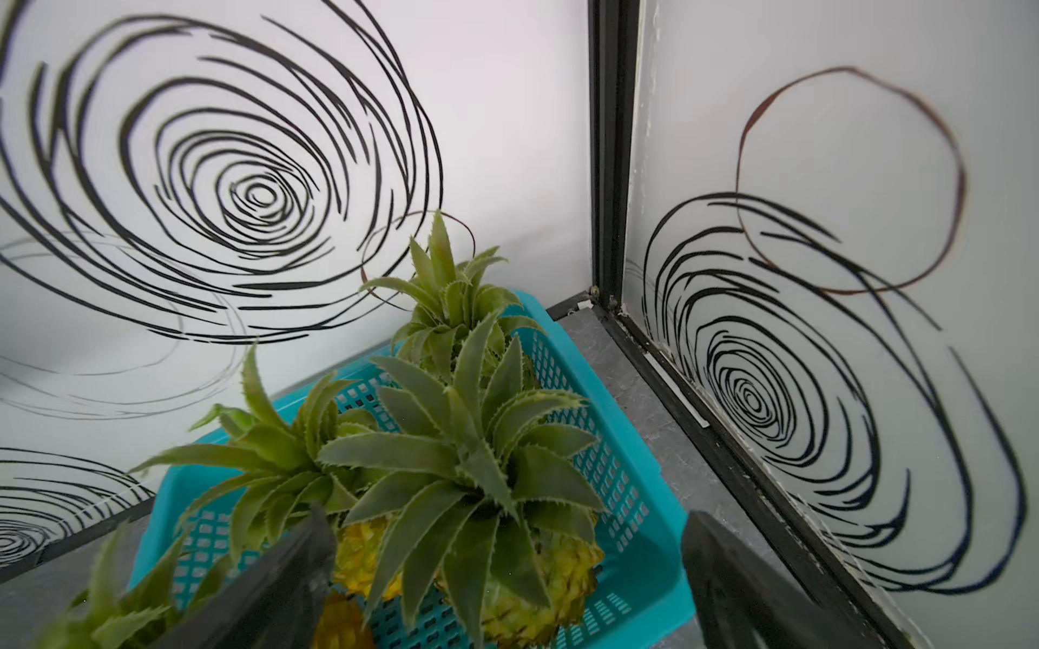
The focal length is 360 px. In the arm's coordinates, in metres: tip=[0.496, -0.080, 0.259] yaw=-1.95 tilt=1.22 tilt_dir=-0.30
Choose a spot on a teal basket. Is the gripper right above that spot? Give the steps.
Teal basket: at (640, 602)
Going straight down, the gripper lands at: (545, 576)
Gap right in the picture ~ 0.038 m
Gap up in the picture ~ 0.003 m
Picture right, in the arm's axes = (cos(yaw), sin(yaw)) = (cos(-1.95), sin(-1.95)) = (-0.370, -0.929)
Picture up, in the arm's axes = (-sin(yaw), cos(yaw)) = (0.929, -0.370)
Move = gap right * picture right + gap up * picture up = 0.038 * (-0.370, -0.929) + 0.003 * (0.929, -0.370) = (-0.011, -0.036) m
Goal = tip + move = (0.496, -0.080) + (-0.011, -0.036) = (0.485, -0.116) m
Distance to move = sqrt((-0.011)**2 + (-0.036)**2) = 0.038 m
Lined up (within 0.02 m)? 0.038 >= 0.02, so no
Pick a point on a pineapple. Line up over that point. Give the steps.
Pineapple: at (488, 498)
Going straight down, the gripper lands at: (545, 576)
Gap right in the picture ~ -0.016 m
Gap up in the picture ~ 0.019 m
Picture right, in the arm's axes = (cos(yaw), sin(yaw)) = (cos(-1.95), sin(-1.95)) = (-0.370, -0.929)
Picture up, in the arm's axes = (-sin(yaw), cos(yaw)) = (0.929, -0.370)
Move = gap right * picture right + gap up * picture up = -0.016 * (-0.370, -0.929) + 0.019 * (0.929, -0.370) = (0.024, 0.008) m
Goal = tip + move = (0.496, -0.080) + (0.024, 0.008) = (0.520, -0.072) m
Distance to move = sqrt(0.024**2 + 0.008**2) = 0.025 m
Lined up before the move (within 0.02 m)? 0.025 >= 0.02, so no
